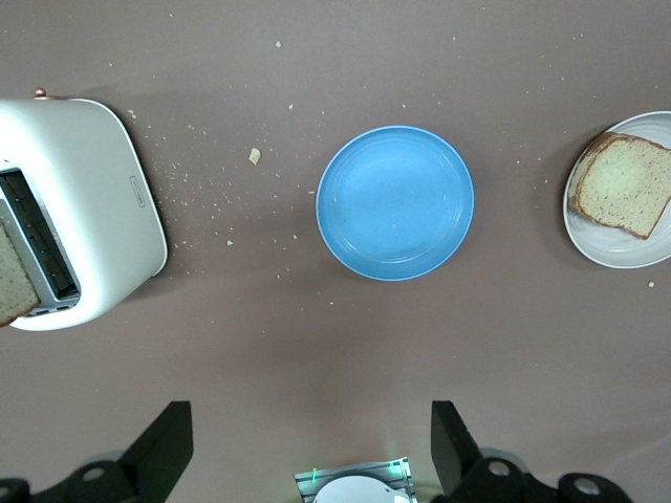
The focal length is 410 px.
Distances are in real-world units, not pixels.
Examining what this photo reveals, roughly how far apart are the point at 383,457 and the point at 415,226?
0.40 metres

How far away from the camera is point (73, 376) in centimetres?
62.3

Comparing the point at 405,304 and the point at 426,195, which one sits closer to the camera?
the point at 426,195

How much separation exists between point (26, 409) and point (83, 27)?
0.57 metres

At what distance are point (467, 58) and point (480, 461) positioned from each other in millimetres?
477

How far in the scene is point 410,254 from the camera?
0.55 meters

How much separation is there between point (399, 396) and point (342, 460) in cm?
16.0

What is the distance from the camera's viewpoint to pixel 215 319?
0.59 metres

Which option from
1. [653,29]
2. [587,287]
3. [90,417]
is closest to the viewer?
[653,29]

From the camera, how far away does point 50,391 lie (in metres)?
0.63

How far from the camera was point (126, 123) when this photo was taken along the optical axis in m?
0.50

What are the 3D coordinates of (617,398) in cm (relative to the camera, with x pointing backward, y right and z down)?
(-63.6, 43.9, 22.6)

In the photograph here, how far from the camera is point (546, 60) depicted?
0.47 meters

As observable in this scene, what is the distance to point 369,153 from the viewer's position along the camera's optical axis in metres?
0.50

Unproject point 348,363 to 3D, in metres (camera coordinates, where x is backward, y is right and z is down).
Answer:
(-0.614, 0.014, 0.162)

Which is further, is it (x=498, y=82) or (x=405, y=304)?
(x=405, y=304)

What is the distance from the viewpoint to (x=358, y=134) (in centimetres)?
50.2
